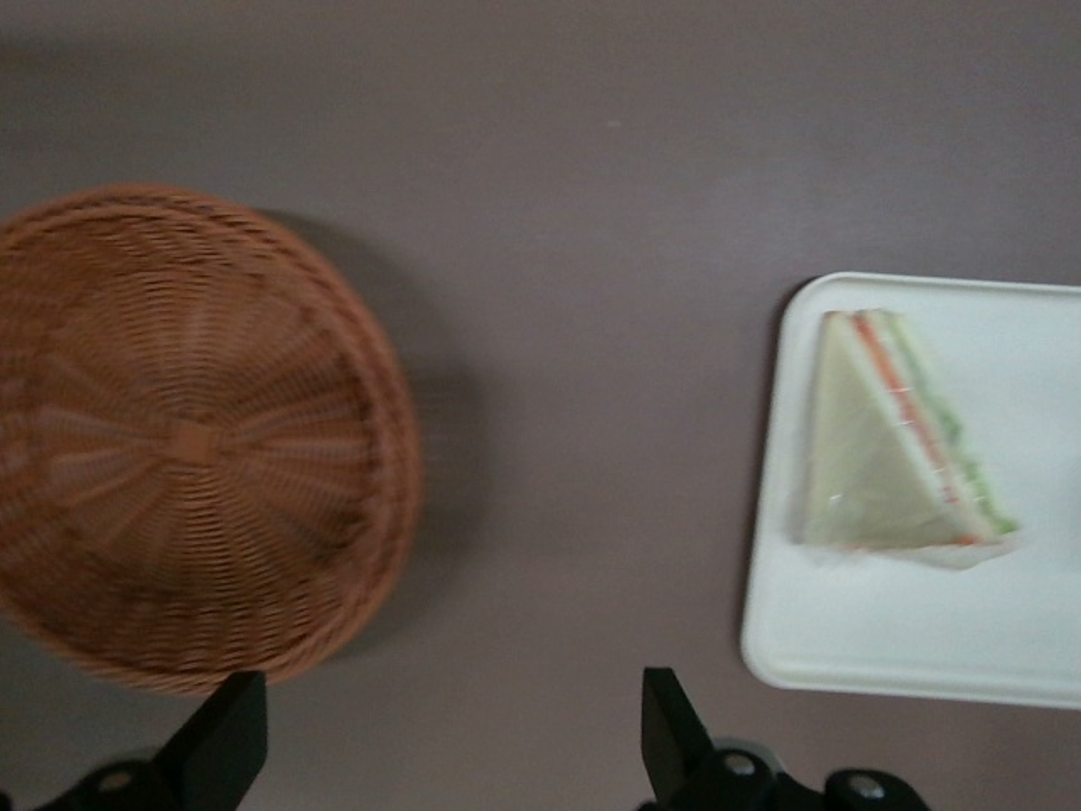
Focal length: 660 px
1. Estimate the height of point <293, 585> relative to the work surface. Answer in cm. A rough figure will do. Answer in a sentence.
Measured up from the work surface, point <293, 585> is at 2 centimeters.
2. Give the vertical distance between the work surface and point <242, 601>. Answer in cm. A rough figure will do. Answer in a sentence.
Relative to the work surface, the height of point <242, 601> is 2 centimeters.
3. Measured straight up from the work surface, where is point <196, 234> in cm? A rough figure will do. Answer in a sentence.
Measured up from the work surface, point <196, 234> is at 5 centimeters.
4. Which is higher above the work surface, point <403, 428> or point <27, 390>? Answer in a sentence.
Of point <403, 428> and point <27, 390>, point <403, 428> is higher.
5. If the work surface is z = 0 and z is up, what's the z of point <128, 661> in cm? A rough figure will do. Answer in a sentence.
Relative to the work surface, the height of point <128, 661> is 5 centimeters.
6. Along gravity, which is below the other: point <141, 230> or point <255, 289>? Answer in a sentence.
The one that's lower is point <255, 289>.
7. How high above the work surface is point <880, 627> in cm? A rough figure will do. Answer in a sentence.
Relative to the work surface, the height of point <880, 627> is 0 centimeters.
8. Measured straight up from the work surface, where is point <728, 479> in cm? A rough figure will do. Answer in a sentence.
Relative to the work surface, the height of point <728, 479> is 0 centimeters.
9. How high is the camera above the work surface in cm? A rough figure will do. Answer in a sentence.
The camera is 40 centimeters above the work surface.
